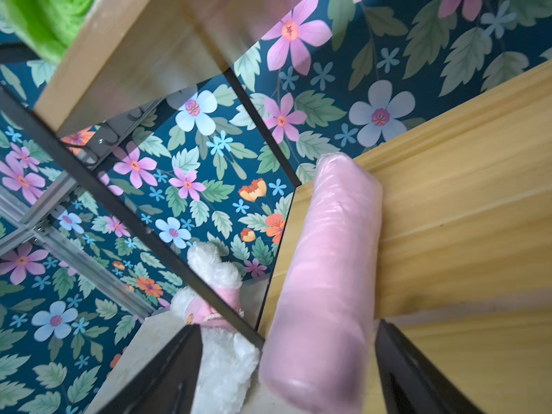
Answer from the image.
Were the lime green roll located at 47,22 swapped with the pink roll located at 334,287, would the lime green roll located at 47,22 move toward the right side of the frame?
Yes.
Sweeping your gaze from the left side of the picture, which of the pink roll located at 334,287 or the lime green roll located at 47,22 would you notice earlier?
The lime green roll.
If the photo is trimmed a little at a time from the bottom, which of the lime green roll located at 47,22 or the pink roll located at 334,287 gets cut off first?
The pink roll.
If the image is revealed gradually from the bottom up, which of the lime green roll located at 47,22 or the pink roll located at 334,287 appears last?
The lime green roll.
